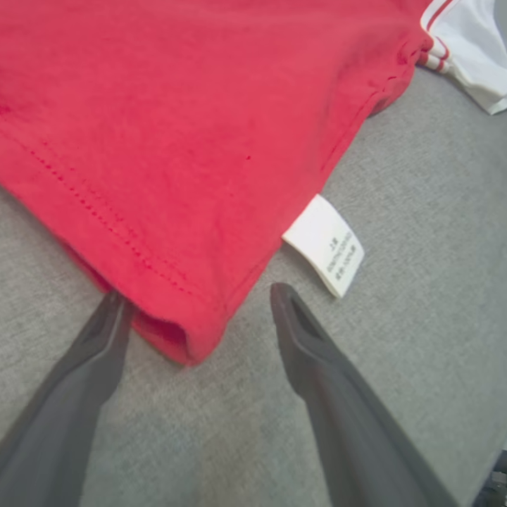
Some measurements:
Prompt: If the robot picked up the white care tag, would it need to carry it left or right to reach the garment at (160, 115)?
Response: Left

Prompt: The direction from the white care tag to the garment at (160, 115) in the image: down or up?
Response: Up

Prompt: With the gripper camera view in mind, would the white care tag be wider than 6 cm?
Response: No

